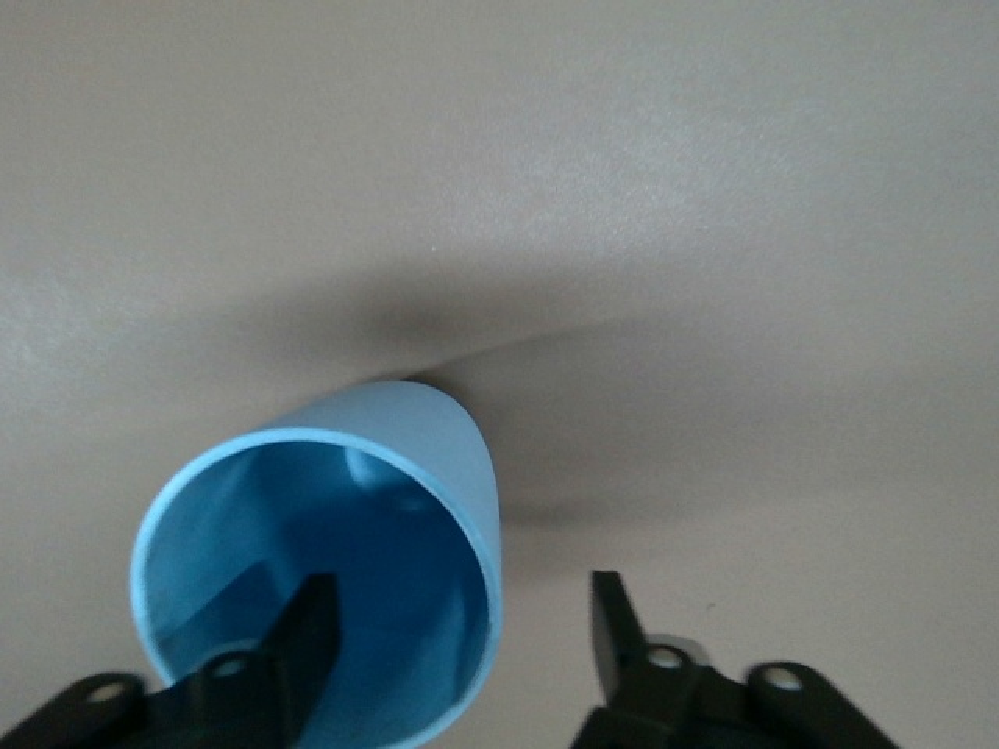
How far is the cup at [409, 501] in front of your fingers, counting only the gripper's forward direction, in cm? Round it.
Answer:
Looking down the gripper's axis, the fingertips are behind the cup at [409, 501] by 7 cm.
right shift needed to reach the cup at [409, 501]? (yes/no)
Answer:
No.
